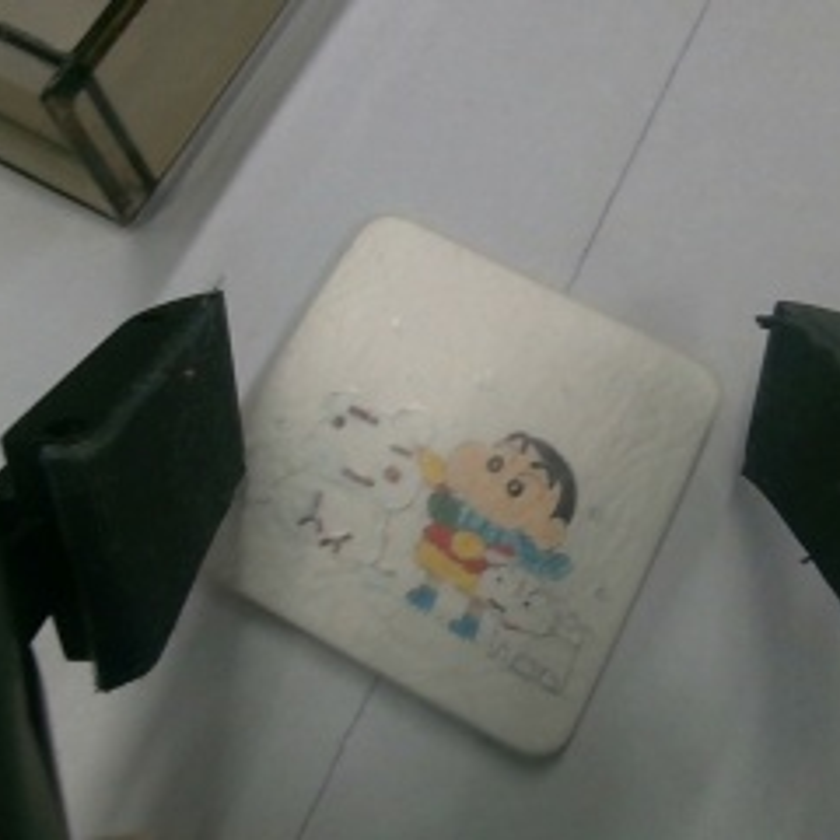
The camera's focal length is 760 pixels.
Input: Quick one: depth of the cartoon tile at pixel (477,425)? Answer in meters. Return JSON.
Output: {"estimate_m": 0.107}
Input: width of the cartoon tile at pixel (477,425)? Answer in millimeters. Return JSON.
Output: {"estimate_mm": 59}
